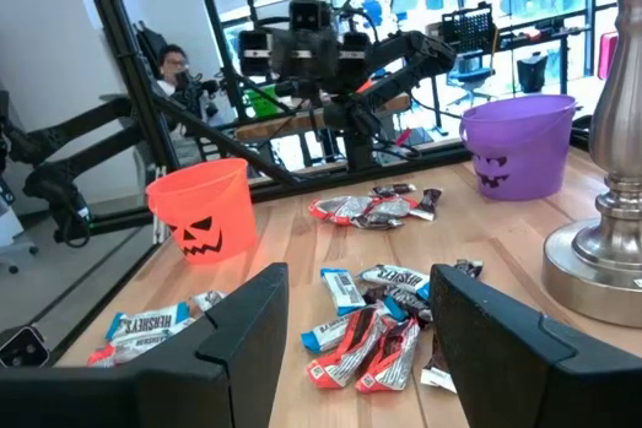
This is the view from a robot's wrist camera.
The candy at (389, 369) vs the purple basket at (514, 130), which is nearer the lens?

the candy

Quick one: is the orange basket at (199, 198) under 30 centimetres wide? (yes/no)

yes

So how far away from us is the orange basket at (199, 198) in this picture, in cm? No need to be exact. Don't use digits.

fifty-two centimetres

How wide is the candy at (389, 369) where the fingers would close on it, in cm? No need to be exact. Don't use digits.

three centimetres

